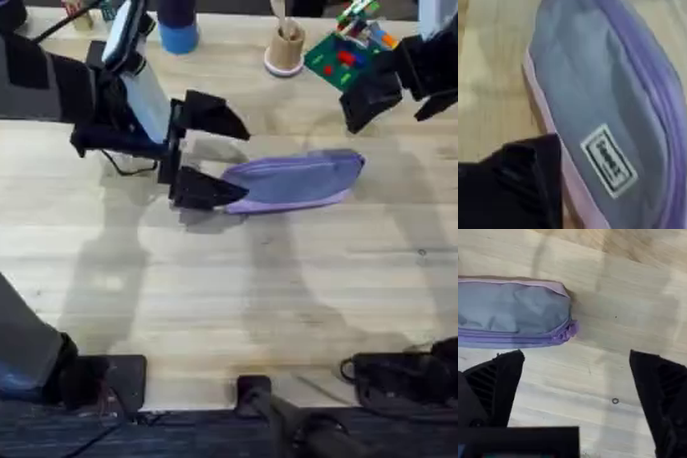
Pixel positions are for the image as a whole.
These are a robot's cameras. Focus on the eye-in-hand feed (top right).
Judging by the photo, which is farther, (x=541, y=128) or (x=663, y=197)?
(x=541, y=128)

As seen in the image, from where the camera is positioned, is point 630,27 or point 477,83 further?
point 477,83

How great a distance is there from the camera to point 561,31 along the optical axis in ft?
0.95

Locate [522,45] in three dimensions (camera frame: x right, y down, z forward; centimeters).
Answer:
(-4.6, -6.4, 38.0)

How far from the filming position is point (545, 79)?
0.961 ft

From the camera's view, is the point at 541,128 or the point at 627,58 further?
the point at 541,128

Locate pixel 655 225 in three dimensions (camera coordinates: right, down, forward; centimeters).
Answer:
(4.2, 5.6, 21.0)

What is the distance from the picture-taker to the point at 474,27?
0.39 m

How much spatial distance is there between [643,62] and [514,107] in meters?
0.13

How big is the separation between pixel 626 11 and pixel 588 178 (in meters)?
0.11

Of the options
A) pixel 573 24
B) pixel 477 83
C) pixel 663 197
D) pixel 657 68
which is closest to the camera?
pixel 663 197

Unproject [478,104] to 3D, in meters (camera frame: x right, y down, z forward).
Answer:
(-0.074, -0.008, 0.324)

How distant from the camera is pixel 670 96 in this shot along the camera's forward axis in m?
0.21

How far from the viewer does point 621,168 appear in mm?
224

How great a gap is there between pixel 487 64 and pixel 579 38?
11.5cm

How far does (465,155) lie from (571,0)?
13.3 cm

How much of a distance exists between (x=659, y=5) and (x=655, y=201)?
0.31m

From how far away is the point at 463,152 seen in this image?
291 mm

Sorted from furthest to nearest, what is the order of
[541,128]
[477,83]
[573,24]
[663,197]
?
1. [477,83]
2. [541,128]
3. [573,24]
4. [663,197]

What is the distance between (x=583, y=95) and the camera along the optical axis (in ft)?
0.84

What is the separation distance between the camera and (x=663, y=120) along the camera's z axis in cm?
20.9

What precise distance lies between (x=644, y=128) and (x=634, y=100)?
0.02 metres

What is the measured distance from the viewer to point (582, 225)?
259mm
